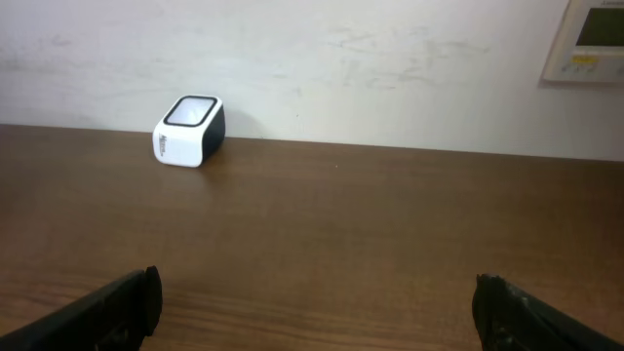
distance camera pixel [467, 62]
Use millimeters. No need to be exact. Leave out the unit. 537
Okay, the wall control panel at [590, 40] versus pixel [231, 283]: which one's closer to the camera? pixel [231, 283]
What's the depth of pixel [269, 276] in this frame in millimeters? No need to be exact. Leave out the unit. 325
